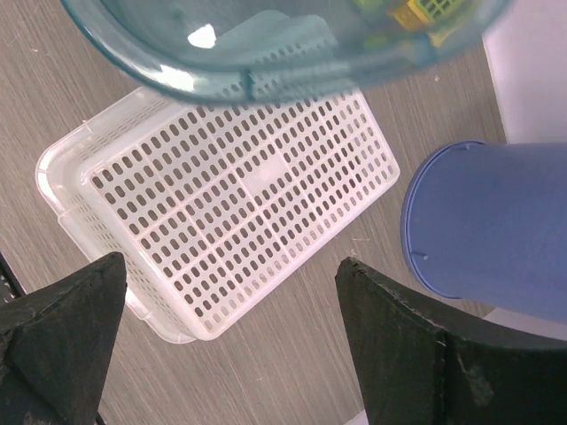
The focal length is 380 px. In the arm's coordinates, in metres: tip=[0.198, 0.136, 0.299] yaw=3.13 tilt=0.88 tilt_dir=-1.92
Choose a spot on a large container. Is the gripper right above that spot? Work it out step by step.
Large container: pixel (509, 214)
Going straight down, the gripper lands at: (151, 227)
Error right in the picture ≈ 0.384 m
Error up in the picture ≈ 0.004 m
Picture right, in the arm's axes = (cos(yaw), sin(yaw)) = (cos(3.13), sin(3.13)) = (-1.000, 0.012)
Picture up, in the arm's axes = (-sin(yaw), cos(yaw)) = (-0.012, -1.000)
Move = error right × picture right + error up × picture up = 0.384 × (-1.000, 0.012) + 0.004 × (-0.012, -1.000) = (-0.384, 0.001) m
New position = tip + move = (0.198, 0.136) + (-0.384, 0.001) = (-0.186, 0.137) m
Distance to move = √((-0.384)² + 0.001²) = 0.384 m
Lined up (within 0.02 m)? 0.384 ≥ 0.02, so no
